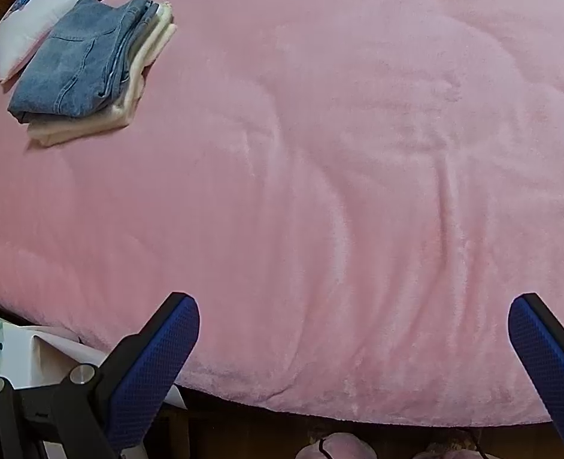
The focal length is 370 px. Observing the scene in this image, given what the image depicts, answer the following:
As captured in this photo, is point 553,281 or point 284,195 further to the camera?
point 284,195

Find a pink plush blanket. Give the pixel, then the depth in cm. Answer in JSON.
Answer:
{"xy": [400, 98], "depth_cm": 37.7}

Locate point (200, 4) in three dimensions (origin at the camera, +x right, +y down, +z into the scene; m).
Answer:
(-0.162, -0.389, 0.561)

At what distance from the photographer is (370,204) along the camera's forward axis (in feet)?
1.148

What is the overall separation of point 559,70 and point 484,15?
5.19 inches

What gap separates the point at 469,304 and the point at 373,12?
1.312ft

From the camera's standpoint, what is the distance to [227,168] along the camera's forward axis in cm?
41.2

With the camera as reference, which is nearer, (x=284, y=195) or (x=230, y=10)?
(x=284, y=195)

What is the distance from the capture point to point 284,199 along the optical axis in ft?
1.233

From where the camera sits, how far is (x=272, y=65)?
449 millimetres

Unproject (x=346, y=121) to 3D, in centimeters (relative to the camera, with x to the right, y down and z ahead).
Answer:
(6.8, -11.7, 38.5)

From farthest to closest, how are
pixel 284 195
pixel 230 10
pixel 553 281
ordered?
pixel 230 10
pixel 284 195
pixel 553 281

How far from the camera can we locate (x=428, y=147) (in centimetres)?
35.0

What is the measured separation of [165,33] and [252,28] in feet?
0.506

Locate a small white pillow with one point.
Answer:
(47, 11)

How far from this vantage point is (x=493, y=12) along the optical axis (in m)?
0.384

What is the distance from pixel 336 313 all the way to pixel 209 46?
423 millimetres

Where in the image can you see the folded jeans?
(82, 59)

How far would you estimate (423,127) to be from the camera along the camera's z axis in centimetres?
35.9

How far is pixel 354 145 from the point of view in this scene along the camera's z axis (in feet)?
1.223
